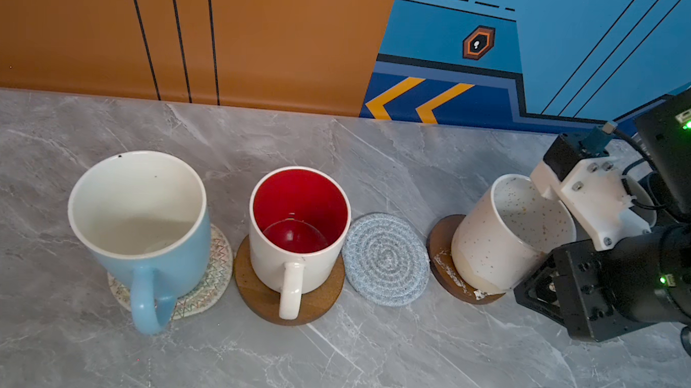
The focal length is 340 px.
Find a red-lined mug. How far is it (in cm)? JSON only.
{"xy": [297, 204], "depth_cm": 33.7}
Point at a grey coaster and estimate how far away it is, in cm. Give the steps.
Location: (385, 255)
Edges: (385, 213), (385, 305)
Span in the image = 305 - 213 = 92 px
Actual span ≈ 10.7 cm
Depth = focal length × actual span / span in the image = 340 × 10.7 / 92 = 39.5 cm
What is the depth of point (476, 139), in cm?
54.0
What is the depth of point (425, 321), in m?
0.36
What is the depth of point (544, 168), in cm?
29.0
